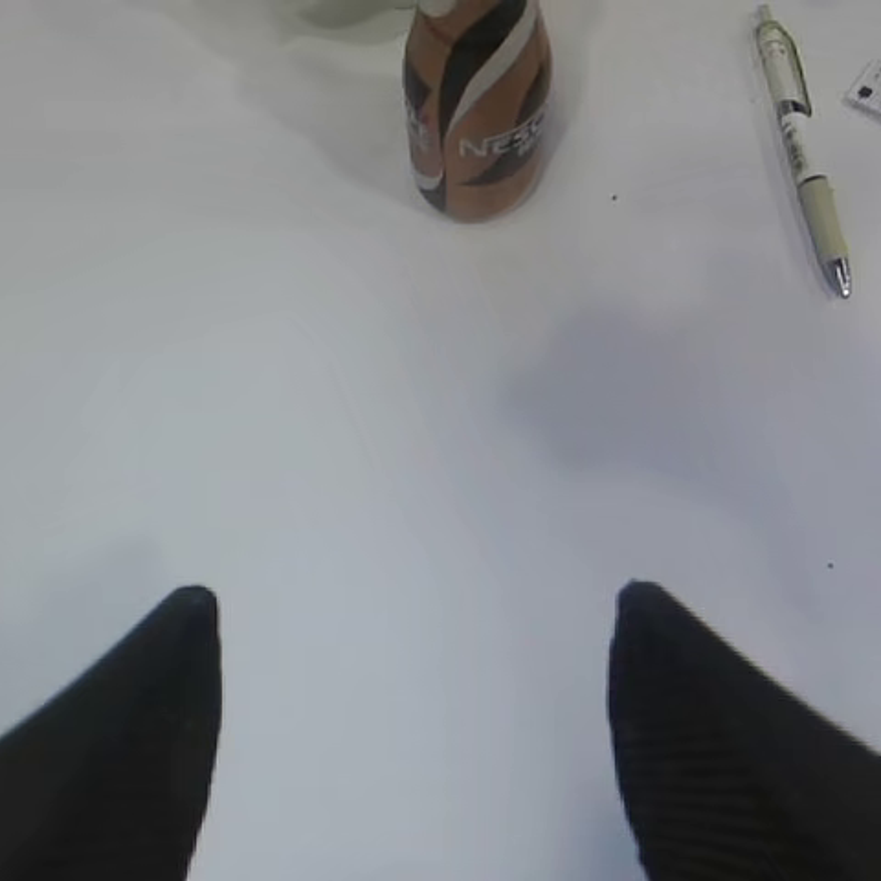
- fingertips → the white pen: 394 millimeters
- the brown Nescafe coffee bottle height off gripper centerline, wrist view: up: 75 millimeters
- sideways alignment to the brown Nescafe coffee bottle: right: 22 millimeters
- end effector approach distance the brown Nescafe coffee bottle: 222 millimeters
